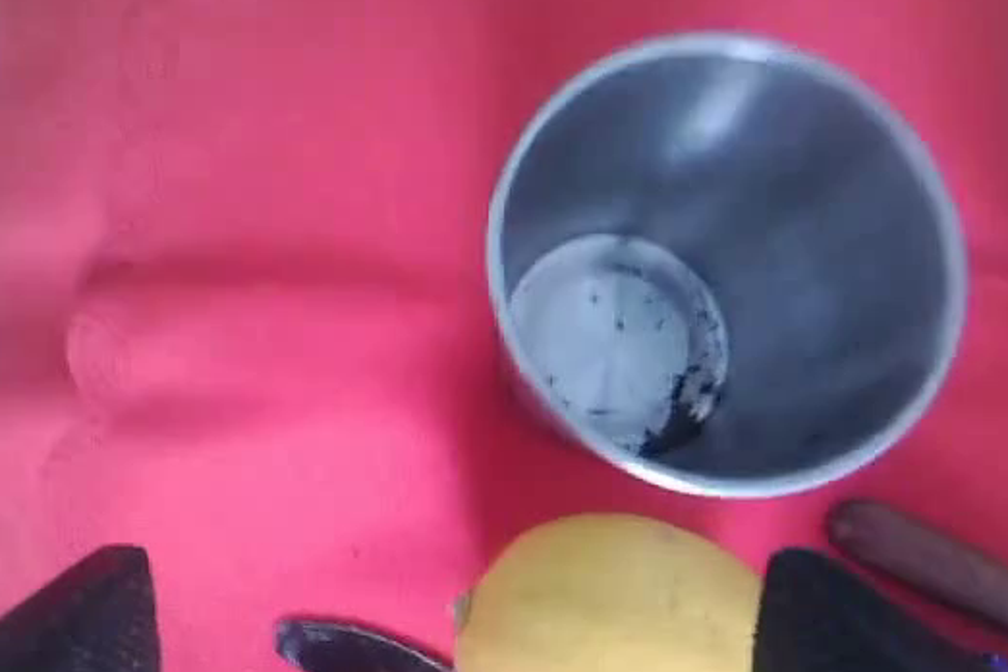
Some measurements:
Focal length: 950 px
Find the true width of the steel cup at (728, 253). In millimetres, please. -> Probably around 77 millimetres.
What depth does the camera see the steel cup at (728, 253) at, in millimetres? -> Maybe 217 millimetres.
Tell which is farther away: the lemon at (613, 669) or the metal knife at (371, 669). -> I think the metal knife.
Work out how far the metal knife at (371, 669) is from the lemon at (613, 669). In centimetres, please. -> About 6.5 centimetres, straight-line.
